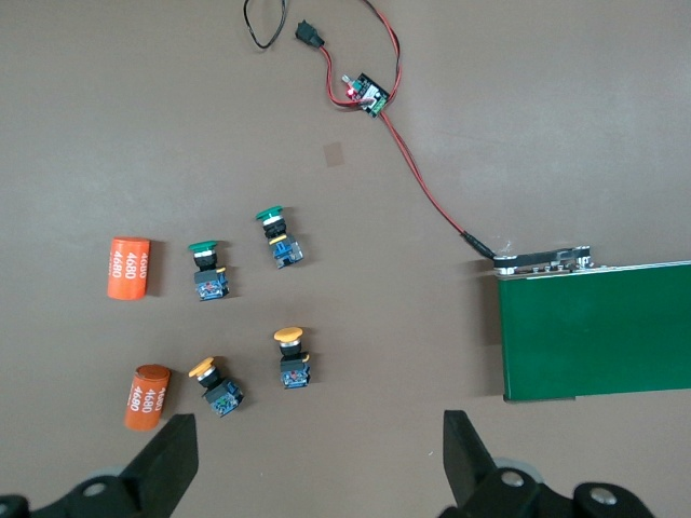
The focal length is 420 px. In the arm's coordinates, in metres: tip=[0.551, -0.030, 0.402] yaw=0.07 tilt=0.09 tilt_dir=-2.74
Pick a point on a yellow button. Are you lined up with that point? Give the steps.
Yellow button: at (286, 335)
Going straight down, the gripper lands at: (367, 273)
Error right in the image ≈ -0.109 m
Error up in the image ≈ -0.079 m
Image right, in the arm's axes = (cos(yaw), sin(yaw)) = (cos(0.07), sin(0.07)) = (0.998, 0.070)
Image up, in the arm's axes = (-sin(yaw), cos(yaw)) = (-0.070, 0.998)
Move = error right × image right + error up × image up = -0.109 × (0.998, 0.070) + (-0.079) × (-0.070, 0.998) = (-0.103, -0.086) m
New position = tip + move = (0.551, -0.030) + (-0.103, -0.086) = (0.448, -0.116) m
Distance to move = √((-0.103)² + (-0.086)²) = 0.134 m
Lined up (within 0.02 m)? 0.134 ≥ 0.02, so no
